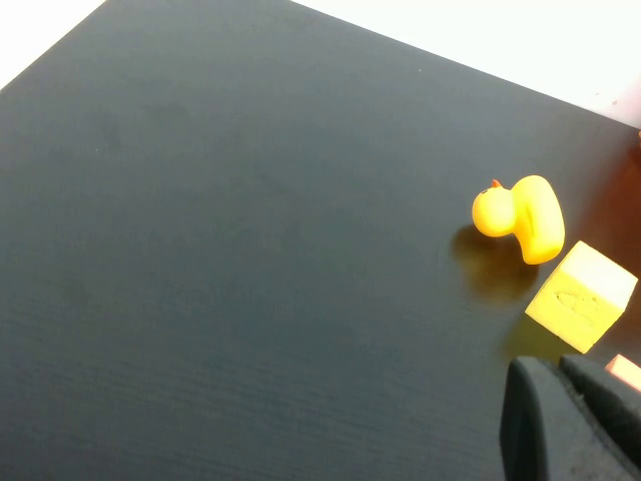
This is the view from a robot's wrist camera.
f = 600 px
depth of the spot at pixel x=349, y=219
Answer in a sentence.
Measured from the camera, the spot at pixel x=349, y=219 is 34.4cm away.
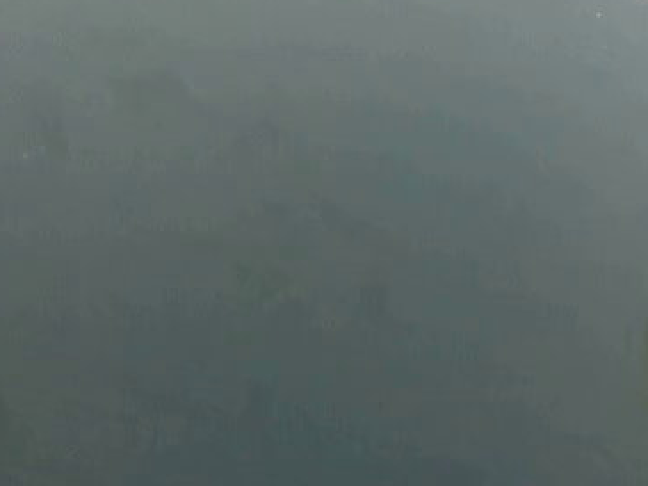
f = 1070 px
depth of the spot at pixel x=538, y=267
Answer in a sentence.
Measured from the camera, the spot at pixel x=538, y=267 is 35.5cm away.
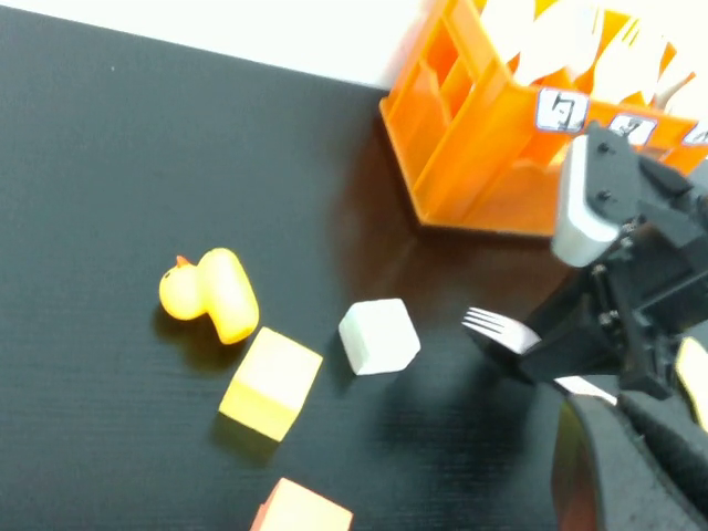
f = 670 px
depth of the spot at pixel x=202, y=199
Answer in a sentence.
Measured from the camera, the spot at pixel x=202, y=199 is 43.6cm away.
